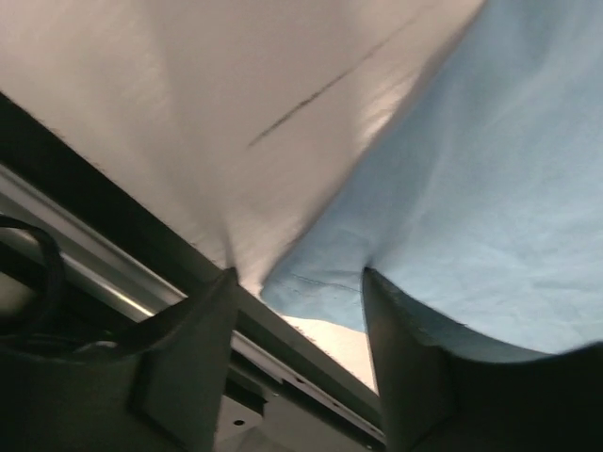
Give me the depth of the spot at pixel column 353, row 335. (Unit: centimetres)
17.7 centimeters

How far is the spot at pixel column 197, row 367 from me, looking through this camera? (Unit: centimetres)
9.1 centimeters

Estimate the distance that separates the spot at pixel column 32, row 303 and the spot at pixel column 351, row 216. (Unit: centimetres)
12.5 centimeters

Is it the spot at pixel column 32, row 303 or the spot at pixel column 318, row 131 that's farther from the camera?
The spot at pixel column 32, row 303

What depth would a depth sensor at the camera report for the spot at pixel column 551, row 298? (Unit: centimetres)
17.0 centimeters

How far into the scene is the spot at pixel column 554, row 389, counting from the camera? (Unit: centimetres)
4.1 centimeters

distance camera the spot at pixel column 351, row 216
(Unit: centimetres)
13.4 centimeters

